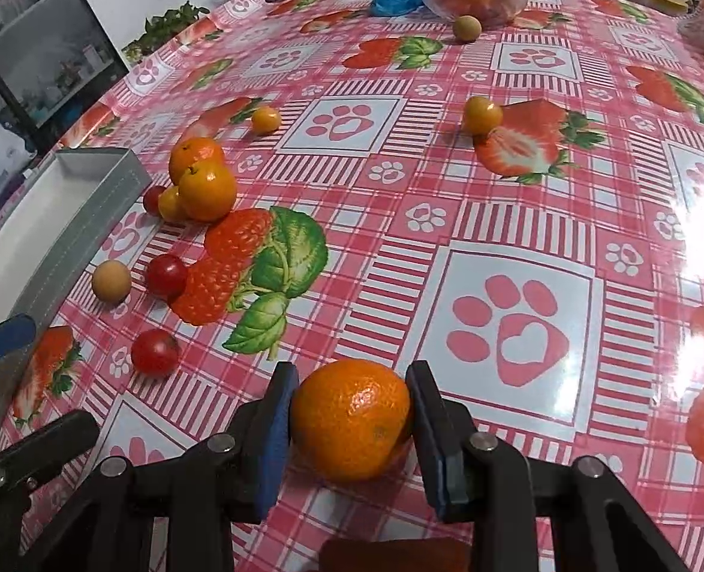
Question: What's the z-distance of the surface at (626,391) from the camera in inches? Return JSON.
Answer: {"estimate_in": 4.1}

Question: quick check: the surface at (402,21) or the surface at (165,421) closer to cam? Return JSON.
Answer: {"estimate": "surface at (165,421)"}

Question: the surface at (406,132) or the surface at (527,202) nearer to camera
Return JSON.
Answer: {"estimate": "surface at (527,202)"}

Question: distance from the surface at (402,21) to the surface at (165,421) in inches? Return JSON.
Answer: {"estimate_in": 17.0}

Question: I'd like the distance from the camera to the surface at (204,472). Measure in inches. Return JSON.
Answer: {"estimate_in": 2.6}

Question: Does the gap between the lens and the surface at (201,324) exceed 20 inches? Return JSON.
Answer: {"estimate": false}

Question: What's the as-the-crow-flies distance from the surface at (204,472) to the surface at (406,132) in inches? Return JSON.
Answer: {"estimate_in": 8.2}

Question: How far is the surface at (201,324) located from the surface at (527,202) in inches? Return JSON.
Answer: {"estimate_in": 6.7}

